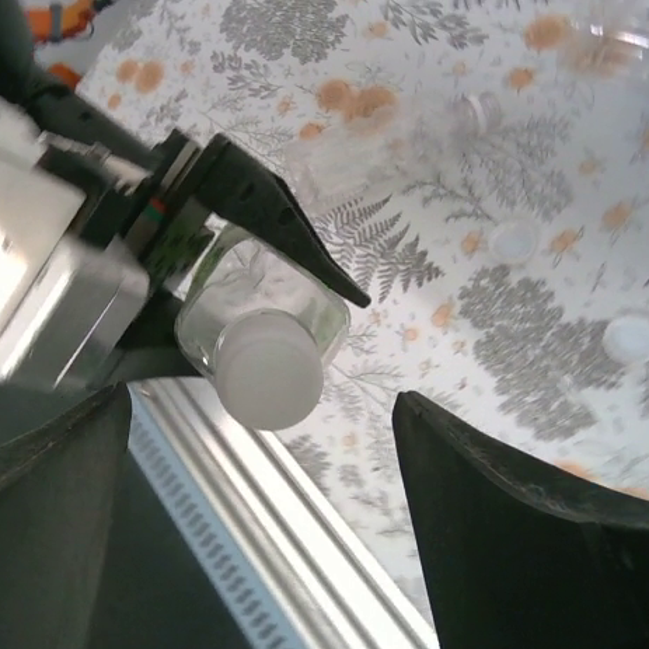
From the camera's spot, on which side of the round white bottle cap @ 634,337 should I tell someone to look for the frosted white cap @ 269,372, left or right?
Left.
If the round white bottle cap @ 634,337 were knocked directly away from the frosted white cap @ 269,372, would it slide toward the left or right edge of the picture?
Right.
